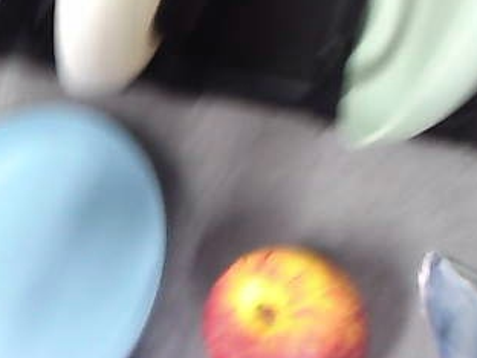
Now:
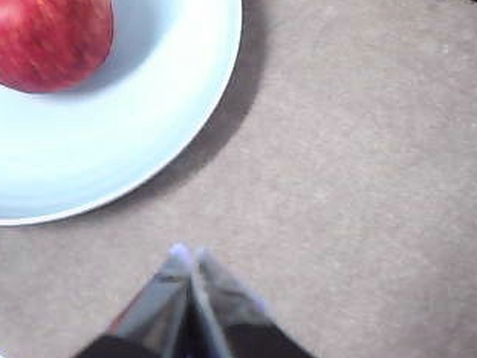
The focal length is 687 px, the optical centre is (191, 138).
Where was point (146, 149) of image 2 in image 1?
[122, 335]
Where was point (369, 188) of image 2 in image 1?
hidden
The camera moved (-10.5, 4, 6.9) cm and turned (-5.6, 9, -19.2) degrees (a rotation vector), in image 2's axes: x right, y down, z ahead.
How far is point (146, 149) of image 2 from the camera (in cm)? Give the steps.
Match in image 1: (122, 335)
Lens distortion: small
Without the rotation = (122, 335) rotated by (5.6, -9, 19.2) degrees = (-37, 219)
Disparity in x = -37 − 146 = -183 px
Pixels from centre = -37 − 191 = -228 px
Depth = (focal length × move right − pixels from centre × move ahead) ÷ disparity = (687 × (-10.5) − (-228) × 6.9) ÷ (-183) = (-7213.5 − (-1573.2)) ÷ (-183) = -5640.3 ÷ (-183) = 30.8 cm
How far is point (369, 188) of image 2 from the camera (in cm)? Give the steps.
Match in image 1: hidden, so can't triangulate
Depth ≈ 30.3 cm
